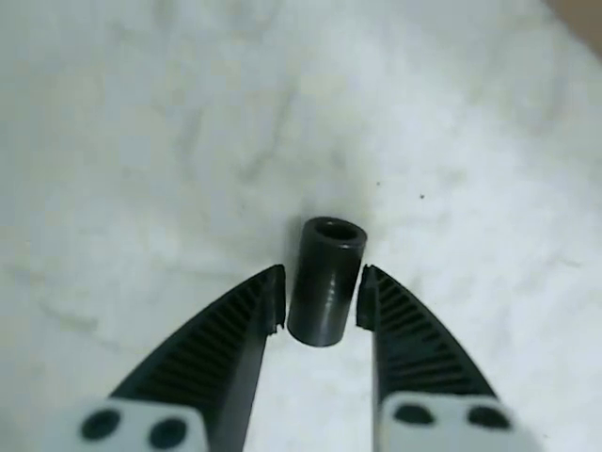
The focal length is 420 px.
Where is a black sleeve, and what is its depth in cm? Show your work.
Position in the image: (324, 283)
Endpoints: (308, 345), (338, 219)
Apparent span = sqrt((338 - 308)^2 + (345 - 219)^2) = 130 px
Actual span ≈ 3.9 cm
Distance = focal length * actual span / apparent span = 420 * 3.9 / 130 = 12.6 cm
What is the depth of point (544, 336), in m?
0.14
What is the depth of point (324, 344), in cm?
12.8
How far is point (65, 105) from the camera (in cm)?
11.6
